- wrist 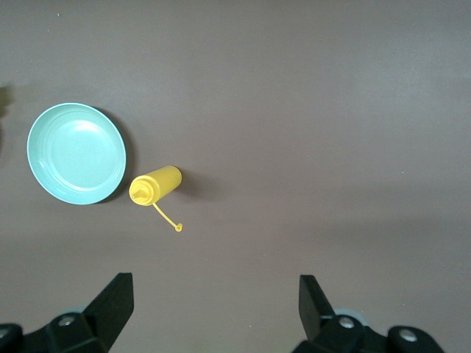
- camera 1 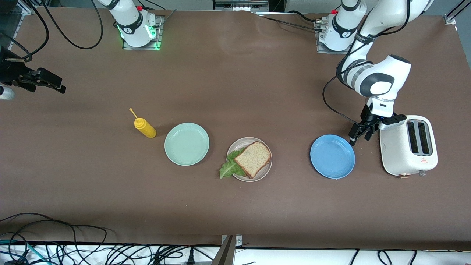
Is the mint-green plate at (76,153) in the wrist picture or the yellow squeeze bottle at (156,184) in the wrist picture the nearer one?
the yellow squeeze bottle

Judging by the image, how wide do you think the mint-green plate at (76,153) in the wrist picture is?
around 19.9 cm

